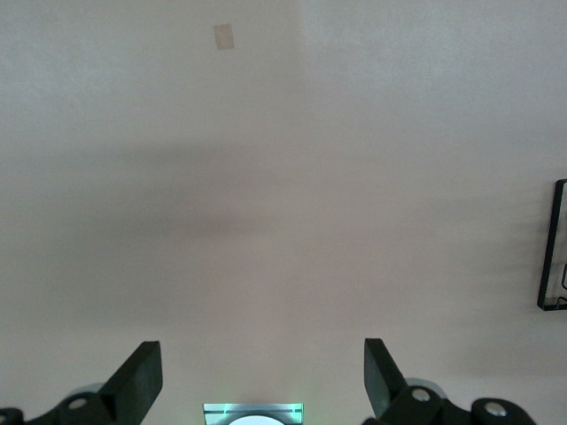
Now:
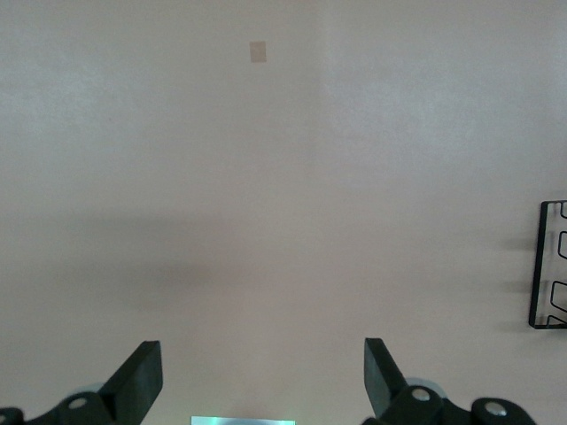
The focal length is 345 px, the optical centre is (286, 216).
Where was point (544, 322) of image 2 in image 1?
[554, 302]
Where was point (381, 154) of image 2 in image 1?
[373, 141]
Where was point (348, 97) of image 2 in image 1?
[332, 80]
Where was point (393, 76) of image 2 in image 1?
[383, 50]
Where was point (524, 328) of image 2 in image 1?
[532, 308]
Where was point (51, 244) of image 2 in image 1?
[43, 258]
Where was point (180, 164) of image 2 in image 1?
[156, 169]
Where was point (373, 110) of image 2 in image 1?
[362, 92]
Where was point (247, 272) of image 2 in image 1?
[240, 271]
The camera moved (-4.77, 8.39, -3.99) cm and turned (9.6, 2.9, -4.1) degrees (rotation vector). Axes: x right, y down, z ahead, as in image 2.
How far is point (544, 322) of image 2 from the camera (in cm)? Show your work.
In image 1: (554, 302)
Lens distortion: small
With the camera's turn undone = (554, 302) rotated by (-9.6, -2.9, 4.1) degrees = (533, 381)
Disparity in y = 381 − 322 = 59 px
Pixels from centre = 381 − 216 = 165 px
Depth = (focal length × move down − pixels from centre × move ahead) ÷ disparity = (345 × 8.39 − 165 × (-3.99)) ÷ 59 = (2894.55 − (-658.35)) ÷ 59 = 3552.9 ÷ 59 = 60.2 cm
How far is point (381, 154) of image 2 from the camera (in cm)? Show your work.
In image 1: (373, 141)
Lens distortion: small
With the camera's turn undone = (373, 141) rotated by (-9.6, -2.9, 4.1) degrees = (356, 206)
Disparity in y = 206 − 154 = 52 px
Pixels from centre = 206 − 216 = -10 px
Depth = (focal length × move down − pixels from centre × move ahead) ÷ disparity = (345 × 8.39 − (-10) × (-3.99)) ÷ 52 = (2894.55 − 39.9) ÷ 52 = 2854.65 ÷ 52 = 54.9 cm
